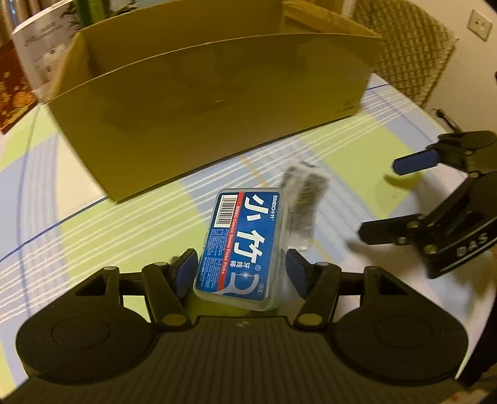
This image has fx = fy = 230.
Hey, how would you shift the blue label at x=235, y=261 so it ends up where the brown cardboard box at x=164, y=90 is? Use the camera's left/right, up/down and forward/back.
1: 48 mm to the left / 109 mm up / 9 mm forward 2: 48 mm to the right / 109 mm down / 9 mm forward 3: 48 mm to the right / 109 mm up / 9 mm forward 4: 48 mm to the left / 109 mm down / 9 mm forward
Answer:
1: 48 mm to the left / 109 mm up / 9 mm forward
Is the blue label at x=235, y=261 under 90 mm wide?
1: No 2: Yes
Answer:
2: Yes
